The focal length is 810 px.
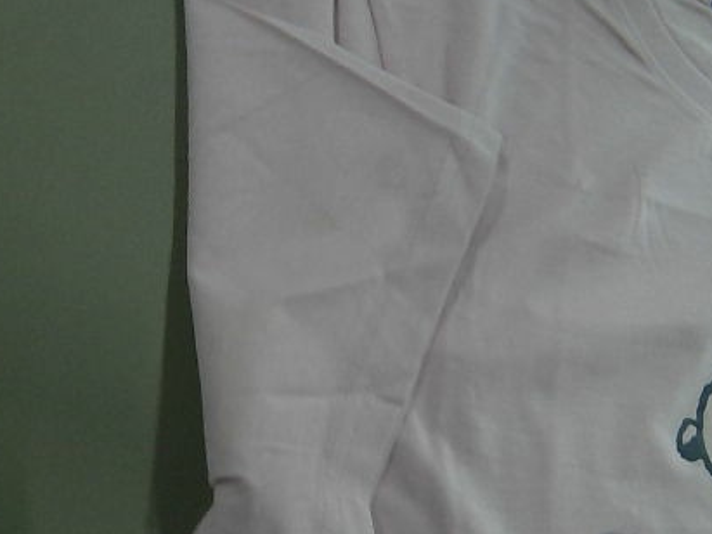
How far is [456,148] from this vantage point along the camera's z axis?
11.13 inches

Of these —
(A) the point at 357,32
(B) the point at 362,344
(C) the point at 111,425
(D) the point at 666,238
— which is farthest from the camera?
(D) the point at 666,238

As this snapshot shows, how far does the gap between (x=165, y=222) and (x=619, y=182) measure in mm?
177

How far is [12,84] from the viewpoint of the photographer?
237 mm

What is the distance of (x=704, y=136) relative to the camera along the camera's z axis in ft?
1.114

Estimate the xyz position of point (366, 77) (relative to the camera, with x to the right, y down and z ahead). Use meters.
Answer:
(0.004, -0.064, 0.280)

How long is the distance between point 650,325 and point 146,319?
188 mm

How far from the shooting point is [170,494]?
0.768 ft

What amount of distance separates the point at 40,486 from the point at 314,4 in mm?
176

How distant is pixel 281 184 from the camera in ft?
0.865

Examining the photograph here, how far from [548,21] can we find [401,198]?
0.105 m

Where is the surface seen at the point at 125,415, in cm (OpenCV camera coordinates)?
(-6.7, 4.3, 23.4)

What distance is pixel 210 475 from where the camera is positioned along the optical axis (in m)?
0.233

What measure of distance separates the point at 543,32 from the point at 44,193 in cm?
19.6

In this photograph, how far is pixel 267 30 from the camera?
0.890 ft

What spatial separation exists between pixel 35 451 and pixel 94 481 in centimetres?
1.8

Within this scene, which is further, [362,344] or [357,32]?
[357,32]

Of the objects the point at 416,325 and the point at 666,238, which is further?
the point at 666,238

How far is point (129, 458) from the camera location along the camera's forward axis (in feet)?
0.761

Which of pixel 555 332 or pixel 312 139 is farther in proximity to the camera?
pixel 555 332

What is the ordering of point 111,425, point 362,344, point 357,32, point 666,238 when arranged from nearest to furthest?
point 111,425
point 362,344
point 357,32
point 666,238

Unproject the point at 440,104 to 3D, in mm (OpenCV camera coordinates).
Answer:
(30, -57, 288)

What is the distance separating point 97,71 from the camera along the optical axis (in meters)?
0.245
